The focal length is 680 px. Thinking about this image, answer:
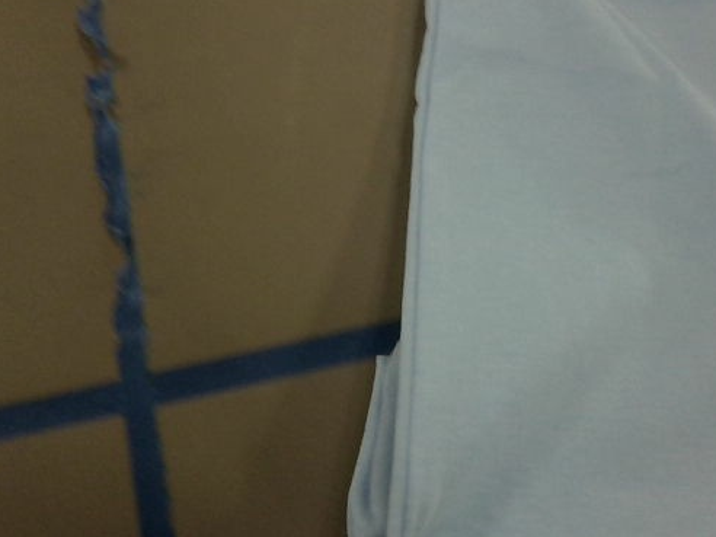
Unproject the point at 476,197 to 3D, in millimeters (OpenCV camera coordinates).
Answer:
(42, -25, 240)

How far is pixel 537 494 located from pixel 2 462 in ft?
0.531

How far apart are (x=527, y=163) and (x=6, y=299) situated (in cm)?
18.7

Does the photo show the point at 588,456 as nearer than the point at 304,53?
Yes

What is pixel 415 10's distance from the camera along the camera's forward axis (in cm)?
27.1

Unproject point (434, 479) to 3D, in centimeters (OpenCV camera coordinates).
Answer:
(2.2, 6.0, 19.5)

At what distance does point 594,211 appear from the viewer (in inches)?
9.44

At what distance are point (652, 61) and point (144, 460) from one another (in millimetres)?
233

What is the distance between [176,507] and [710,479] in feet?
0.532

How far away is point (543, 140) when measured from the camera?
24.9cm

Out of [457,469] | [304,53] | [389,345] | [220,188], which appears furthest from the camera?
[304,53]

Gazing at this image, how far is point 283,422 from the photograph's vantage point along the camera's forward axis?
212mm

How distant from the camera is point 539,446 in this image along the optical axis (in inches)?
8.12

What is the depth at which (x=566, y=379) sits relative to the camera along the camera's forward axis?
216mm

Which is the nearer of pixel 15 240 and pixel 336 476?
pixel 336 476

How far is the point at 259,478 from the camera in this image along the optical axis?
0.678 feet

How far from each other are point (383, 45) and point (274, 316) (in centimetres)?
11.8

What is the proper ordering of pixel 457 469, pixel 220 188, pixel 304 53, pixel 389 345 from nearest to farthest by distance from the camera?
1. pixel 457 469
2. pixel 389 345
3. pixel 220 188
4. pixel 304 53

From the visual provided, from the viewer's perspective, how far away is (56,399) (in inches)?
8.39

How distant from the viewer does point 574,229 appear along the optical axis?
237mm

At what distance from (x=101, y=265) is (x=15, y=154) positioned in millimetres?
57

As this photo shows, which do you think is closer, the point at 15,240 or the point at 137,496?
the point at 137,496

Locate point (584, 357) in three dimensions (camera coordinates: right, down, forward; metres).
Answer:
(0.072, 0.028, 0.219)
